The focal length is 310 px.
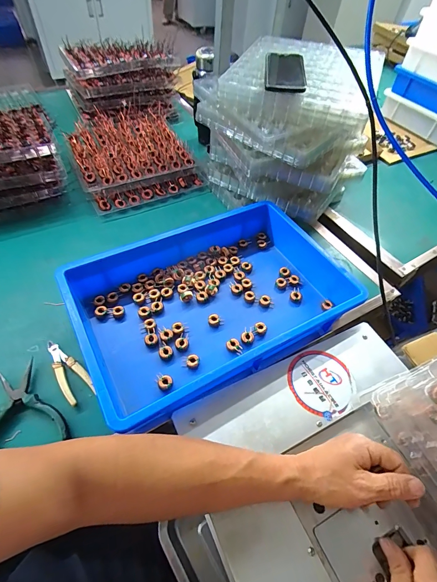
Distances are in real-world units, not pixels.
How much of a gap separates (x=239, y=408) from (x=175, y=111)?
0.895 meters

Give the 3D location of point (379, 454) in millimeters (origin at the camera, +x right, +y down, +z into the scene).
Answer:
(174, 177, 333)

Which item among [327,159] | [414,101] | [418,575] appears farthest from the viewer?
[414,101]

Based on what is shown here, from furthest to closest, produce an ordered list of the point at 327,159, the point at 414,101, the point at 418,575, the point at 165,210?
the point at 414,101 → the point at 165,210 → the point at 327,159 → the point at 418,575

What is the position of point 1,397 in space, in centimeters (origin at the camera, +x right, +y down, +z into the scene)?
(-30.4, 14.9, 43.3)

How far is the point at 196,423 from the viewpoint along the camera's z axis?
404 millimetres

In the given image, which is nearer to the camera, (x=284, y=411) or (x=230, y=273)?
(x=284, y=411)

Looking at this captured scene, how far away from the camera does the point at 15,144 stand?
583 millimetres

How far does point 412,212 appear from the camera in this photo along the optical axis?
0.932 meters

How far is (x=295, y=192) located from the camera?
2.229ft

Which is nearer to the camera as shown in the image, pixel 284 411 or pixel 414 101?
pixel 284 411

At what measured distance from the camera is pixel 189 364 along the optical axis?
18.89 inches

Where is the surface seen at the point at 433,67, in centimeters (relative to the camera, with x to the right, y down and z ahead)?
(63.4, -66.0, 90.8)

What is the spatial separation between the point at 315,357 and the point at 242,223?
1.016 feet

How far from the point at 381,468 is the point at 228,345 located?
255 millimetres

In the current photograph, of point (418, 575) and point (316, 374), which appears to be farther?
point (316, 374)

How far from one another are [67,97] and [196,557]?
46.00 inches

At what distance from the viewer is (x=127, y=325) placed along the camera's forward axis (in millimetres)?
526

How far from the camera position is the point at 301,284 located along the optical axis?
59.4 centimetres

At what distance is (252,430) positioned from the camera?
1.323ft

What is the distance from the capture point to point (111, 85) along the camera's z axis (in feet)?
2.699

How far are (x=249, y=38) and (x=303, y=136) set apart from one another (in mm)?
461

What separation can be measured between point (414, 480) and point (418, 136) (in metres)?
1.067
